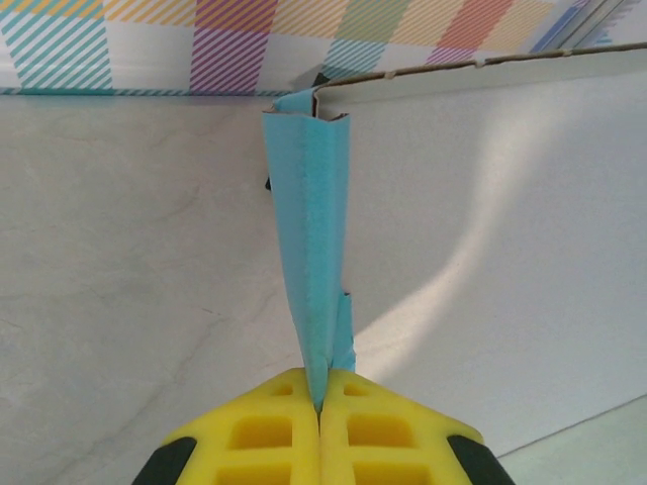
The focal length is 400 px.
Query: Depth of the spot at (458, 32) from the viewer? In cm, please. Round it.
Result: Approx. 58 cm
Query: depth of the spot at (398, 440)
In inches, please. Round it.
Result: Approx. 3 in
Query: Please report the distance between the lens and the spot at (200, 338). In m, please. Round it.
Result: Approx. 0.36 m
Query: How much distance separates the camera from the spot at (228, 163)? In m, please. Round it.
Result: Approx. 0.46 m
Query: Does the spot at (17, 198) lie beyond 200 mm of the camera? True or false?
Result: True
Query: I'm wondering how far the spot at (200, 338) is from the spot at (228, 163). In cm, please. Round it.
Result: Approx. 21 cm
